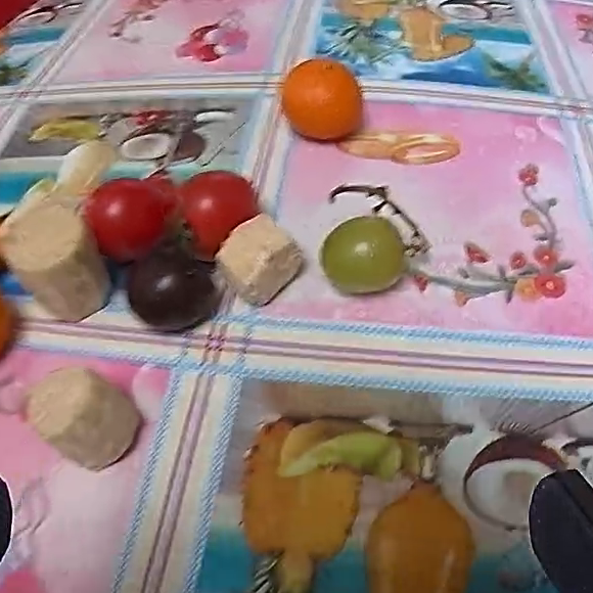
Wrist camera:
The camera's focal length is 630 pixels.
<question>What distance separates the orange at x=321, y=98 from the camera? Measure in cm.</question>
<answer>24.9 centimeters</answer>
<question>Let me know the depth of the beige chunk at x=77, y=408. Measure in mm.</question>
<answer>165 millimeters</answer>
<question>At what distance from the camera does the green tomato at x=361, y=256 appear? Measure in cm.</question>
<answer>20.0 centimeters</answer>
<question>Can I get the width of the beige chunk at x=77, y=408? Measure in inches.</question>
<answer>1.3 inches</answer>
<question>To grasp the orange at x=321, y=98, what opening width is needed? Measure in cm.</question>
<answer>3.4 centimeters</answer>
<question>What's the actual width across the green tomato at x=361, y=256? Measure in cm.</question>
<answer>2.8 centimeters</answer>
